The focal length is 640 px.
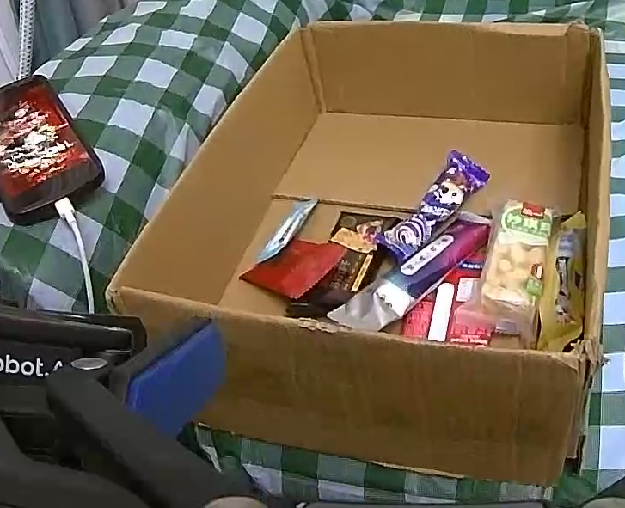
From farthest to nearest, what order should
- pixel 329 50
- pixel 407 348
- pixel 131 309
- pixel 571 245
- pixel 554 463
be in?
pixel 329 50 > pixel 571 245 > pixel 131 309 > pixel 554 463 > pixel 407 348

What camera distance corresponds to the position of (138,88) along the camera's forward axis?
1.662ft

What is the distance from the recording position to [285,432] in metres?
0.409

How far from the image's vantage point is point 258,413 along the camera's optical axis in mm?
403

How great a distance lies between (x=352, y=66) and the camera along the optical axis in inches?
23.27

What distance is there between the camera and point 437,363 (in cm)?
30.4

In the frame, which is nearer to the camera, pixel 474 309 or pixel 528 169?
pixel 474 309

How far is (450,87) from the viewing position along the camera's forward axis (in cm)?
57.0

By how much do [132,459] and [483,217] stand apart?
446 millimetres

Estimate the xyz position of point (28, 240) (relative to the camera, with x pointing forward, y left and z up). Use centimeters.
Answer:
(40.3, 19.1, 0.4)

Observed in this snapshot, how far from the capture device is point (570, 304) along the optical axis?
0.379 m

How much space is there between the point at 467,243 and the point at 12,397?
40.0cm

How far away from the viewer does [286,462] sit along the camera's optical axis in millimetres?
426

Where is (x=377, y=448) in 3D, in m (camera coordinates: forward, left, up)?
(0.382, -0.037, -0.120)

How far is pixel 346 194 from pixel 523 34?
205mm

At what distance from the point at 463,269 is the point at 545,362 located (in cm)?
17.5

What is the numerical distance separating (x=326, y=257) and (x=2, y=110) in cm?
28.8

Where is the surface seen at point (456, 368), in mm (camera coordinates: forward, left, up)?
(302, -68, -56)

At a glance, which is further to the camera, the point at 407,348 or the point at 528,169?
the point at 528,169

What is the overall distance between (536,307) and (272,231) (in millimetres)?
232

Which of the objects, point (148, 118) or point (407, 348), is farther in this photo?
point (148, 118)

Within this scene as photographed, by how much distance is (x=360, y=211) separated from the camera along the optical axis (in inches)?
20.90

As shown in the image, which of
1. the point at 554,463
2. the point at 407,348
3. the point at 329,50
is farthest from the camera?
the point at 329,50
